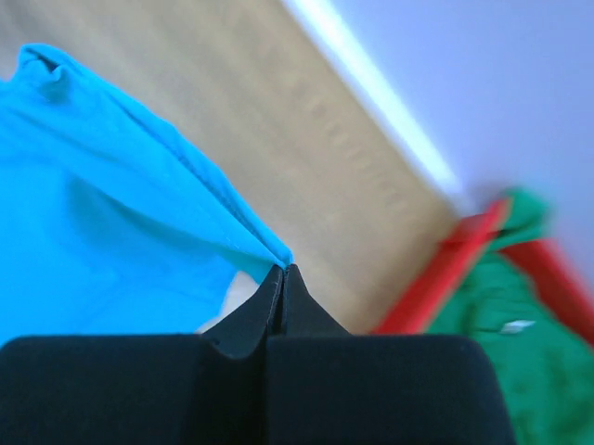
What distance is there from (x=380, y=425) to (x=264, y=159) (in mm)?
378

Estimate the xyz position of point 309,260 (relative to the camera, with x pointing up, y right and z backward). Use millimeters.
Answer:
(-41, 11, -406)

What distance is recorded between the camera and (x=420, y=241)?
18.03 inches

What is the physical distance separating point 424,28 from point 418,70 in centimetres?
4.8

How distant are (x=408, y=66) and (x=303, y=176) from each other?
16.9cm

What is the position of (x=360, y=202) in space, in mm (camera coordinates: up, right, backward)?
(26, 72, -432)

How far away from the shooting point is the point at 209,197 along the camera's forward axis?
13.3cm

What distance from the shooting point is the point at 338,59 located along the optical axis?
432 millimetres

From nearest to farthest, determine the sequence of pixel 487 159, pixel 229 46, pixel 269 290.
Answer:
pixel 269 290
pixel 229 46
pixel 487 159

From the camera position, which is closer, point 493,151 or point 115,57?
point 115,57

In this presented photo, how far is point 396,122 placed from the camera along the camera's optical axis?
45.5cm

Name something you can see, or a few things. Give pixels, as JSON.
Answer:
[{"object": "cloth", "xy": [111, 213]}]

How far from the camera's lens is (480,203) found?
469mm

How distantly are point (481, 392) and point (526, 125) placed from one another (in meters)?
0.396

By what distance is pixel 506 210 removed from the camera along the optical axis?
406 millimetres

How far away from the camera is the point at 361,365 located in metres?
0.032

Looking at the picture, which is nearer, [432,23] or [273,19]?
[432,23]

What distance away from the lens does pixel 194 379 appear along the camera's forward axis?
0.121 feet
